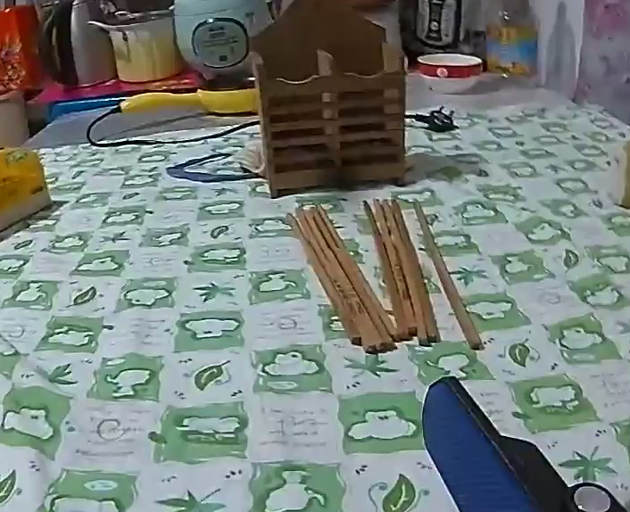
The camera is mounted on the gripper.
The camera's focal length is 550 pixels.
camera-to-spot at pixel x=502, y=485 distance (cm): 8.6
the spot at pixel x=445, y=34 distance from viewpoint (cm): 107.5
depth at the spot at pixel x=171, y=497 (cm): 22.5
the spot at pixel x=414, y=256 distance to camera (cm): 42.2
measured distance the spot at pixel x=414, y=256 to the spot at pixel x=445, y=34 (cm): 82.5
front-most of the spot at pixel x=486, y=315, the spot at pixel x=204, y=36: spot at pixel x=486, y=315
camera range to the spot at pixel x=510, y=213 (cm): 48.0
